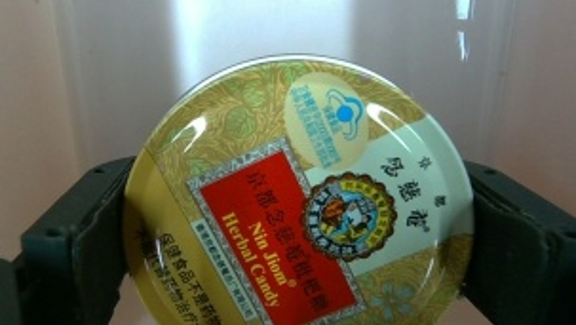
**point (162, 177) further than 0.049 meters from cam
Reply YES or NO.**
YES.

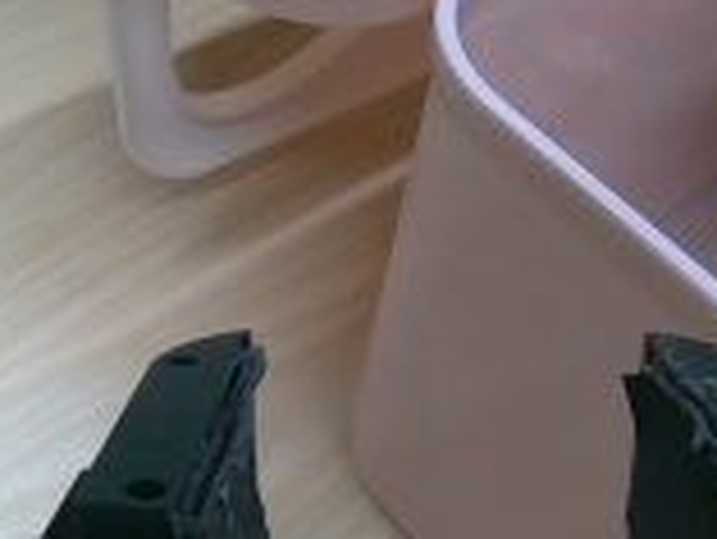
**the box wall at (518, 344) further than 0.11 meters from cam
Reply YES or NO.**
YES.

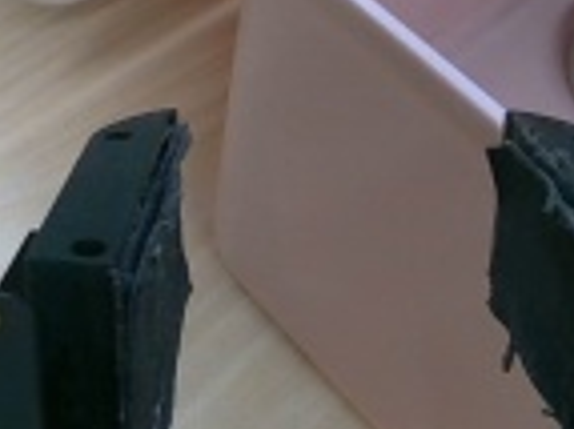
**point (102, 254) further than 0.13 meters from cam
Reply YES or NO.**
NO.

